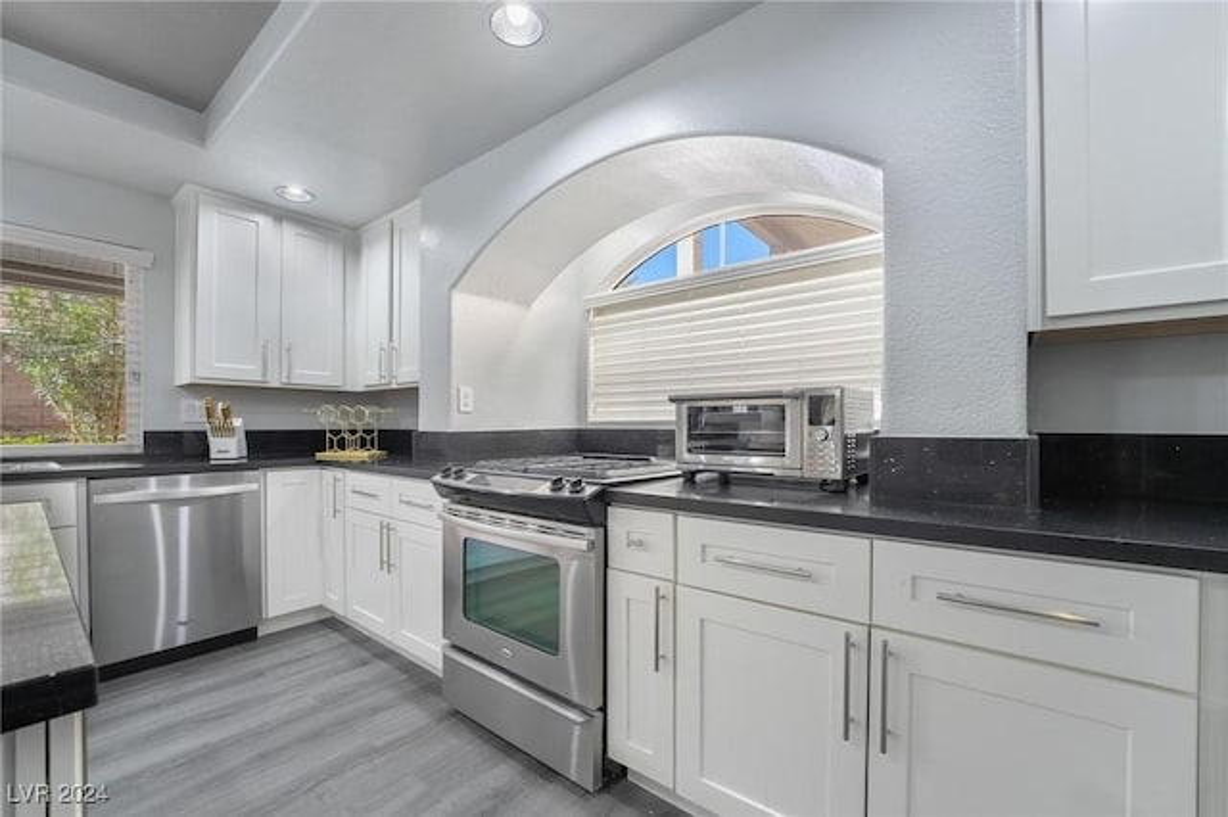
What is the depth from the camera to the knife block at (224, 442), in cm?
284.9
